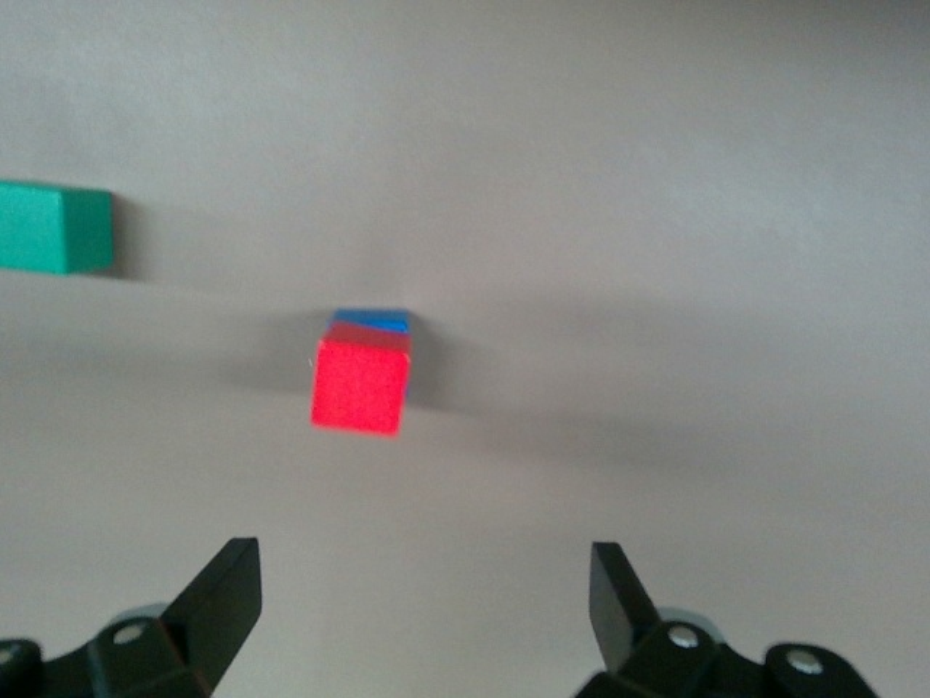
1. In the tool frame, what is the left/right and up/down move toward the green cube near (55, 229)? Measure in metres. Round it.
The gripper should go 0.23 metres left and 0.11 metres up.
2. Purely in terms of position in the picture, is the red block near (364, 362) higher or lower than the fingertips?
In the picture, the red block near (364, 362) appears higher than the fingertips.
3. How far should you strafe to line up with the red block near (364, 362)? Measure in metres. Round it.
Around 0.05 metres left.
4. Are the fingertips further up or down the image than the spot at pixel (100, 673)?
In the image, the fingertips appear further up.
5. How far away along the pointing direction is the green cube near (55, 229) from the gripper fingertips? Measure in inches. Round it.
The green cube near (55, 229) is 7 inches ahead.
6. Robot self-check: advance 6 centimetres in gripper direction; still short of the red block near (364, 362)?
Yes
